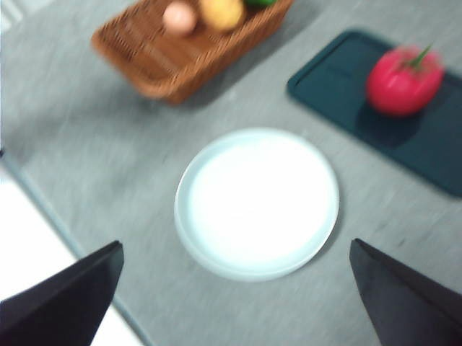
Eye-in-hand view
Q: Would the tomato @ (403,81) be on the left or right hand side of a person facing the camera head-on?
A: left
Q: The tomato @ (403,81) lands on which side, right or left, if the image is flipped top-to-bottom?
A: right
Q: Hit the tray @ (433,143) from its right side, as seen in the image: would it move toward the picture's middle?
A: yes
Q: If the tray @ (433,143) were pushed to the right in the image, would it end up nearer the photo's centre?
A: no
